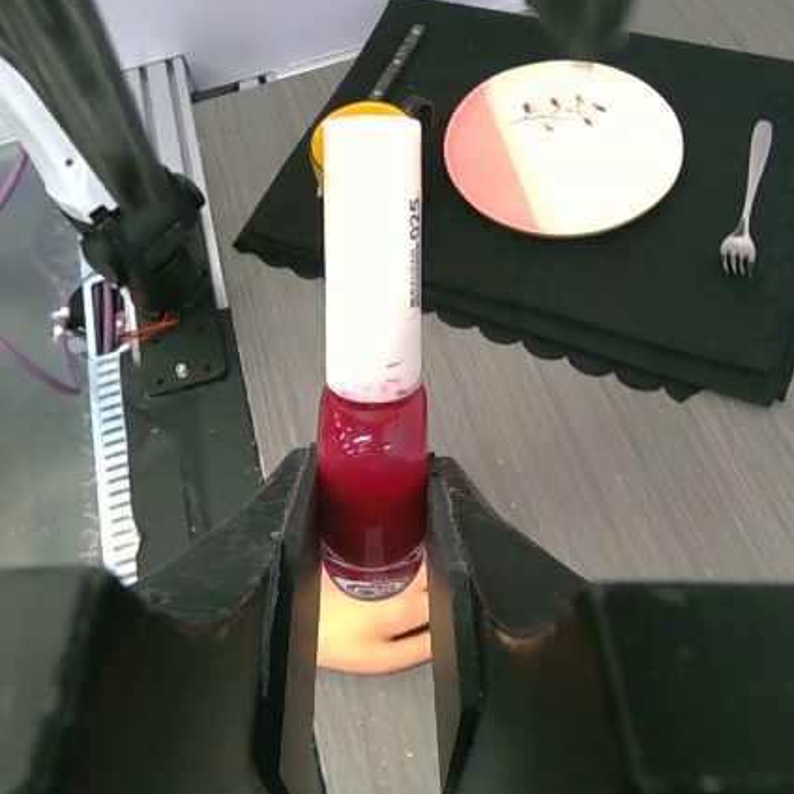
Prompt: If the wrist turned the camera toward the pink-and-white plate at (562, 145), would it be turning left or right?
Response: right

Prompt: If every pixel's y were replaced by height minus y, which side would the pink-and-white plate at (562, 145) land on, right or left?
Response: right

